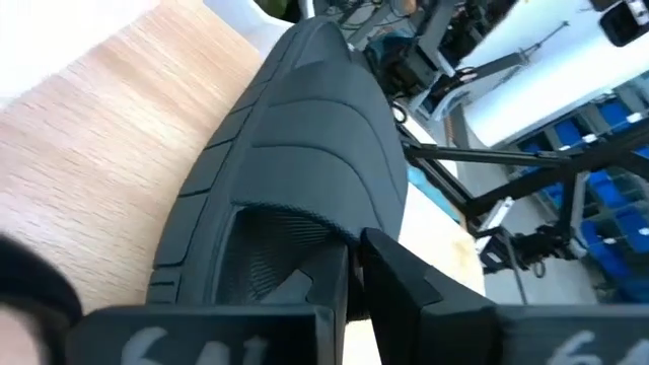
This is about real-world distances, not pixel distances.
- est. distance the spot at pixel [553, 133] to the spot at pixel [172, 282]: 602.7 cm.
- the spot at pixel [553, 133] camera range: 494.2 cm.
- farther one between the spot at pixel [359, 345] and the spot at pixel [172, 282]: The spot at pixel [359, 345].
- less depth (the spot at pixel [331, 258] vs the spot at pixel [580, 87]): The spot at pixel [331, 258].
